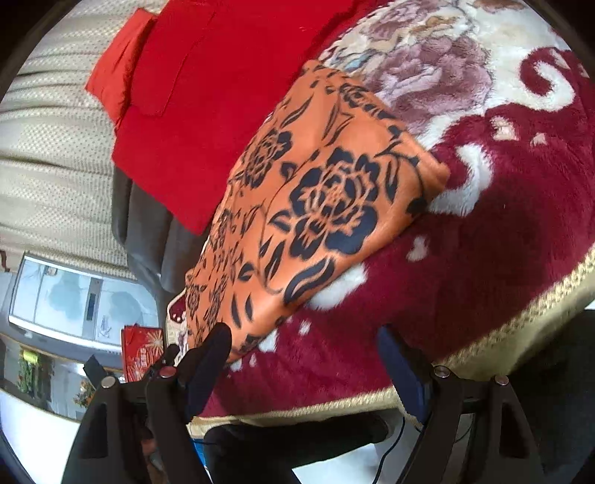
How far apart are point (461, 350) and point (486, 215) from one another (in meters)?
0.072

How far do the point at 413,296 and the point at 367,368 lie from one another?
0.188ft

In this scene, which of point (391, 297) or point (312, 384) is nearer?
point (391, 297)

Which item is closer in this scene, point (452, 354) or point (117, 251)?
point (452, 354)

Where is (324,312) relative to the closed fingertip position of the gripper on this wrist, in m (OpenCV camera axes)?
(0.018, 0.004, 0.042)

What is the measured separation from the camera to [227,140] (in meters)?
0.497

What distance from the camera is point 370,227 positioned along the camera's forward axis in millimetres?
127

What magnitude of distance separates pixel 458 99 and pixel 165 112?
2.259 ft

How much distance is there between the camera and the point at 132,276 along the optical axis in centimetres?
117.0

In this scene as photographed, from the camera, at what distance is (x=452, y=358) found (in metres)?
0.093

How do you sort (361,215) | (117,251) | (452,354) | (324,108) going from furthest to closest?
1. (117,251)
2. (324,108)
3. (361,215)
4. (452,354)

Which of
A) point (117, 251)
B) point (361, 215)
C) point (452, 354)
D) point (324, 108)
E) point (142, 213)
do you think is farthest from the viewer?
point (117, 251)

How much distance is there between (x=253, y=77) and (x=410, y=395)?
593 millimetres

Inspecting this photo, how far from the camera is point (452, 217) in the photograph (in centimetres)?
10.7

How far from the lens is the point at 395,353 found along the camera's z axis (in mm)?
88

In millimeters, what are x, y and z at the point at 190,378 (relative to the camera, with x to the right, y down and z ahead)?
(-40, 44, 70)

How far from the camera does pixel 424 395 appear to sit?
0.202ft

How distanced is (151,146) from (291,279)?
68.3 cm

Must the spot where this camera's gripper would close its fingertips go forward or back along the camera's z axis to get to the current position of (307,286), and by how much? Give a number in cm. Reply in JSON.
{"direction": "forward", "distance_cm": 3.4}

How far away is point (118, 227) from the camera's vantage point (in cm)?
80.8

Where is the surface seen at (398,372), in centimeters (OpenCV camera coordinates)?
(4.2, 4.8, 8.2)

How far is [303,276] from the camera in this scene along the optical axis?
161mm

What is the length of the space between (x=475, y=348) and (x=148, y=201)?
3.092 feet

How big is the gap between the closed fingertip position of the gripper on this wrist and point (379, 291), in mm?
53

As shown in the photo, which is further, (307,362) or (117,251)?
(117,251)

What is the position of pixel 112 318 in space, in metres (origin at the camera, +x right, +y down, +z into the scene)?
(-1.114, 0.351, 0.992)

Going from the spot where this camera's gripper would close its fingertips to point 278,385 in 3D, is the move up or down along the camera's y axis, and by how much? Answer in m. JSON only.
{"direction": "down", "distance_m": 0.093}
